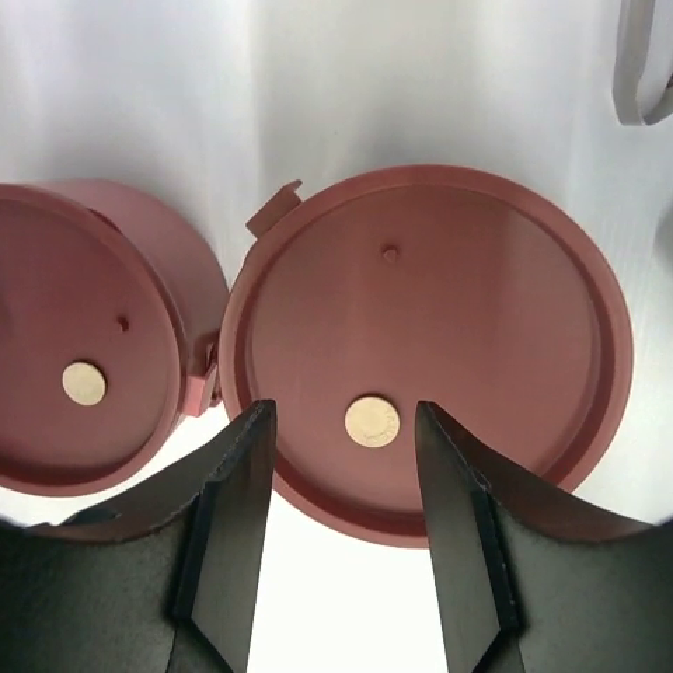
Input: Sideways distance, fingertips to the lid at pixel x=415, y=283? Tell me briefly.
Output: From here, 24 mm right.
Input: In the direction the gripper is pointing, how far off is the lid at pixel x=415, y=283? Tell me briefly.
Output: 55 mm more.
